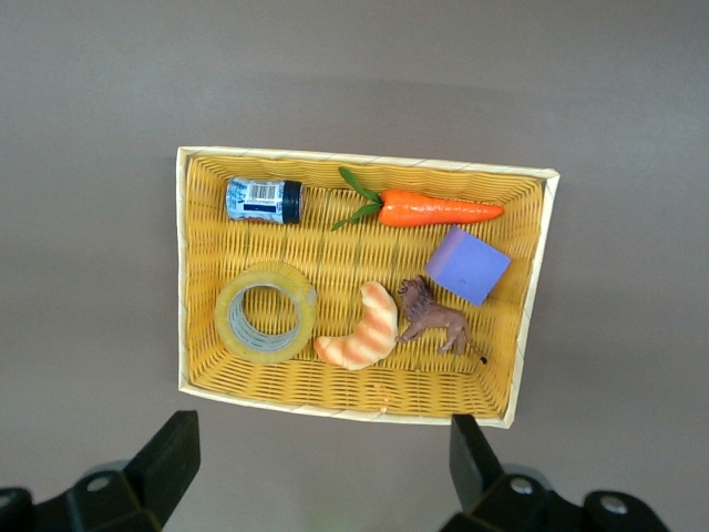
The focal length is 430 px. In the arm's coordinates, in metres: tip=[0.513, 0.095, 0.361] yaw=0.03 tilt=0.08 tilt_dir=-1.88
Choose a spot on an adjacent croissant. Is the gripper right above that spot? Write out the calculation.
Adjacent croissant: pixel (372, 340)
Where the gripper would land: (353, 260)
Error right in the image ≈ 0.022 m
Error up in the image ≈ -0.089 m
Image right, in the arm's axes = (cos(yaw), sin(yaw)) = (cos(0.03), sin(0.03)) = (1.000, 0.030)
Image up, in the arm's axes = (-sin(yaw), cos(yaw)) = (-0.030, 1.000)
Move = error right × image right + error up × image up = 0.022 × (1.000, 0.030) + (-0.089) × (-0.030, 1.000) = (0.025, -0.088) m
Goal = tip + move = (0.513, 0.095) + (0.025, -0.088) = (0.538, 0.007) m
Length of the move = √(0.025² + (-0.088)²) = 0.091 m
Lined up (within 0.02 m)? 0.091 ≥ 0.02, so no
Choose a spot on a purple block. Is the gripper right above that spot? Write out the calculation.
Purple block: pixel (466, 266)
Where the gripper would land: (353, 260)
Error right in the image ≈ 0.123 m
Error up in the image ≈ 0.002 m
Image right, in the arm's axes = (cos(yaw), sin(yaw)) = (cos(0.03), sin(0.03)) = (1.000, 0.030)
Image up, in the arm's axes = (-sin(yaw), cos(yaw)) = (-0.030, 1.000)
Move = error right × image right + error up × image up = 0.123 × (1.000, 0.030) + 0.002 × (-0.030, 1.000) = (0.123, 0.006) m
Goal = tip + move = (0.513, 0.095) + (0.123, 0.006) = (0.636, 0.101) m
Length of the move = √(0.123² + 0.006²) = 0.123 m
Lined up (within 0.02 m)? 0.123 ≥ 0.02, so no
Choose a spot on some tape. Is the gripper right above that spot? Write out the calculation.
Tape: pixel (261, 348)
Where the gripper would land: (353, 260)
Error right in the image ≈ -0.105 m
Error up in the image ≈ -0.094 m
Image right, in the arm's axes = (cos(yaw), sin(yaw)) = (cos(0.03), sin(0.03)) = (1.000, 0.030)
Image up, in the arm's axes = (-sin(yaw), cos(yaw)) = (-0.030, 1.000)
Move = error right × image right + error up × image up = -0.105 × (1.000, 0.030) + (-0.094) × (-0.030, 1.000) = (-0.102, -0.097) m
Goal = tip + move = (0.513, 0.095) + (-0.102, -0.097) = (0.411, -0.002) m
Length of the move = √((-0.102)² + (-0.097)²) = 0.141 m
Lined up (within 0.02 m)? 0.141 ≥ 0.02, so no
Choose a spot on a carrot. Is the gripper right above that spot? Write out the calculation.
Carrot: pixel (400, 207)
Where the gripper would land: (353, 260)
Error right in the image ≈ 0.053 m
Error up in the image ≈ 0.064 m
Image right, in the arm's axes = (cos(yaw), sin(yaw)) = (cos(0.03), sin(0.03)) = (1.000, 0.030)
Image up, in the arm's axes = (-sin(yaw), cos(yaw)) = (-0.030, 1.000)
Move = error right × image right + error up × image up = 0.053 × (1.000, 0.030) + 0.064 × (-0.030, 1.000) = (0.051, 0.066) m
Goal = tip + move = (0.513, 0.095) + (0.051, 0.066) = (0.564, 0.161) m
Length of the move = √(0.051² + 0.066²) = 0.083 m
Lined up (within 0.02 m)? 0.083 ≥ 0.02, so no
